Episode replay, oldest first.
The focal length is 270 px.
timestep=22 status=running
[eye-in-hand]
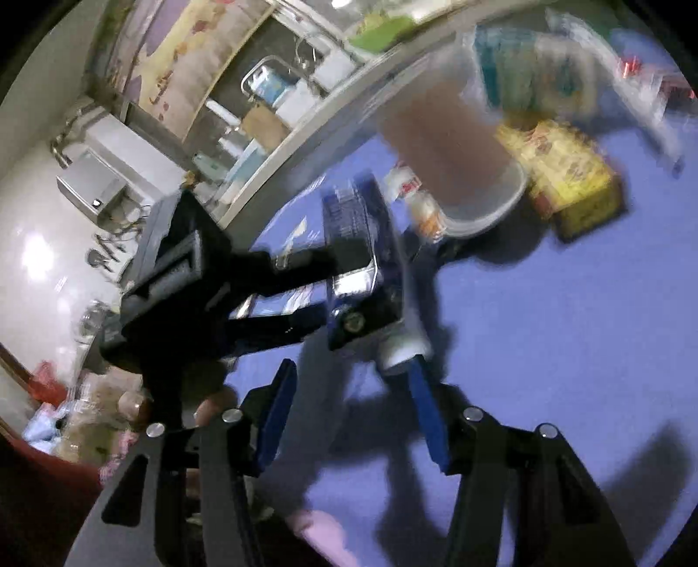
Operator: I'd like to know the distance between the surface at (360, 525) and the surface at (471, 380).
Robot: 10.4 cm.
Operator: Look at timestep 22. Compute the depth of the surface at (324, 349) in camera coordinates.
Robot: 23.2 cm.
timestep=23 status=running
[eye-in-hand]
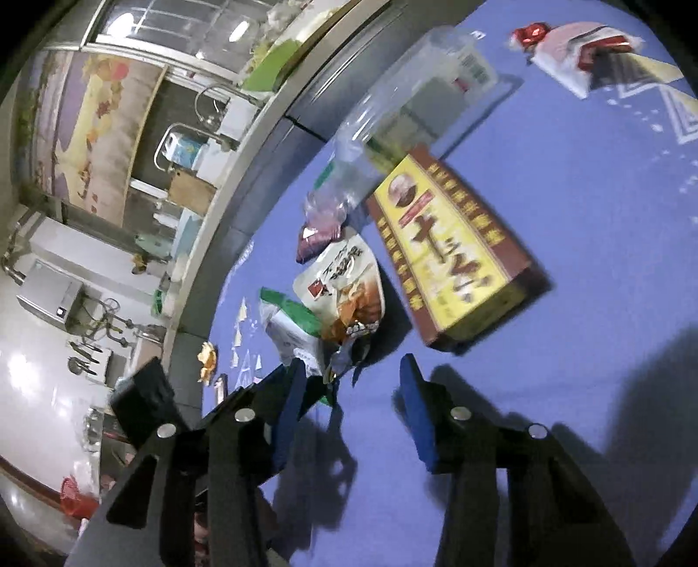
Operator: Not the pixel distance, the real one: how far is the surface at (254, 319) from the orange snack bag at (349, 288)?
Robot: 26.8 cm.
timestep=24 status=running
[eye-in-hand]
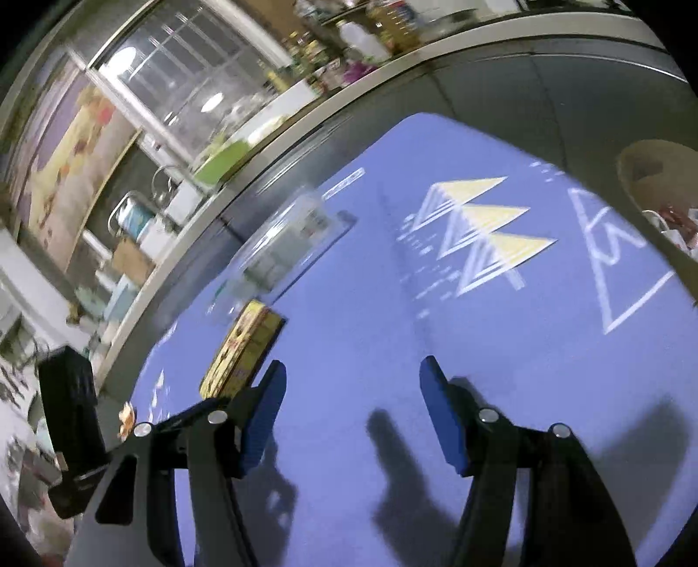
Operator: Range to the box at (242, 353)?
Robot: 23.9 cm.
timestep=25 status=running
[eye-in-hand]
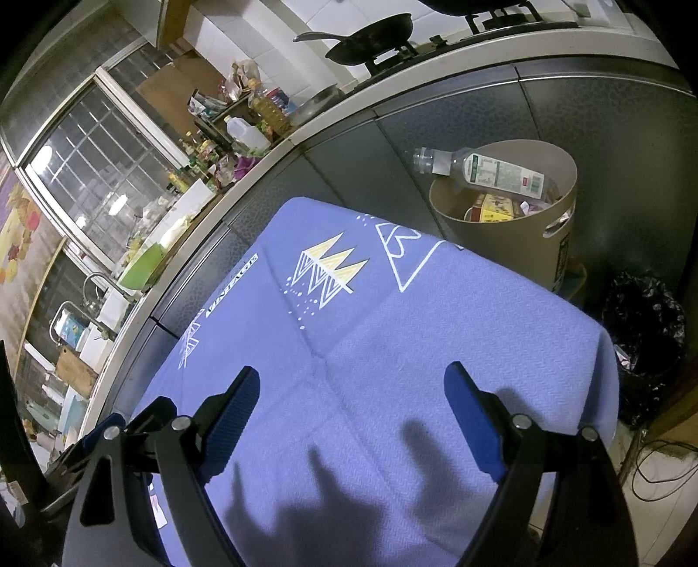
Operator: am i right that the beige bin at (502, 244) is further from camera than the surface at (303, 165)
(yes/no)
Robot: No.
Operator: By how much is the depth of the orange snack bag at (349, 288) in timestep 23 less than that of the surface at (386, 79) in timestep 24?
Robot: 37.2 cm.
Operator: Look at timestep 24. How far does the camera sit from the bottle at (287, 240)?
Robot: 28.4 cm.
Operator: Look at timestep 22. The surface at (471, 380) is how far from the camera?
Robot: 12.6 cm.
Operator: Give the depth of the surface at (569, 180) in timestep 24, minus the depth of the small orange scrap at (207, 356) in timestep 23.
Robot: -43.8 cm.
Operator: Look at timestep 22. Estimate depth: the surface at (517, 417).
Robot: 9.9 cm.
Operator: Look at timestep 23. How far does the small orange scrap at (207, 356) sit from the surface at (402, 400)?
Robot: 57.0 cm.
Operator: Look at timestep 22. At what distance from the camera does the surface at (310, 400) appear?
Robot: 20.6 cm.
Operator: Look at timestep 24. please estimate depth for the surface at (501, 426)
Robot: 7.0 cm.
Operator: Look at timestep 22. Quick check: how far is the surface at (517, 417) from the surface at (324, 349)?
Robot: 16.8 cm.
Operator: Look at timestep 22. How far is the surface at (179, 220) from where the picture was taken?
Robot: 12.5 cm.
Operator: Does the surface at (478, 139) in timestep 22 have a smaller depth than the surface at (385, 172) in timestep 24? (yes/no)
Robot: Yes.
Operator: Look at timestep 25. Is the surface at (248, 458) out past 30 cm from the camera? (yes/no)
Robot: No.
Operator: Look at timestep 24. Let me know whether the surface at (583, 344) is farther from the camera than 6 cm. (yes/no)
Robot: Yes.
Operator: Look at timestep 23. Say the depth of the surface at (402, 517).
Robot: 11.7 cm.
